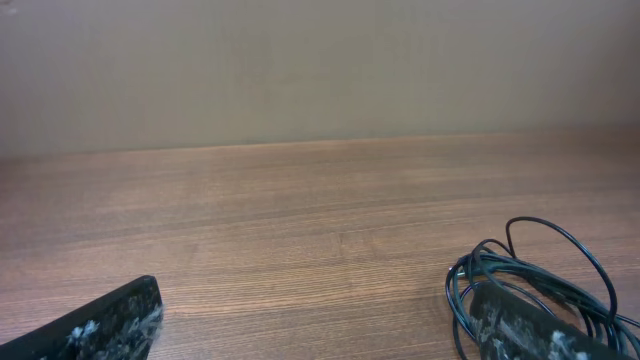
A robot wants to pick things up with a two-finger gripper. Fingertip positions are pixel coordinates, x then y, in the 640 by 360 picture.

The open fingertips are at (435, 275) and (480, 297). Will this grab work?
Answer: Yes

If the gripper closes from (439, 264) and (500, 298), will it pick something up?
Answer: Yes

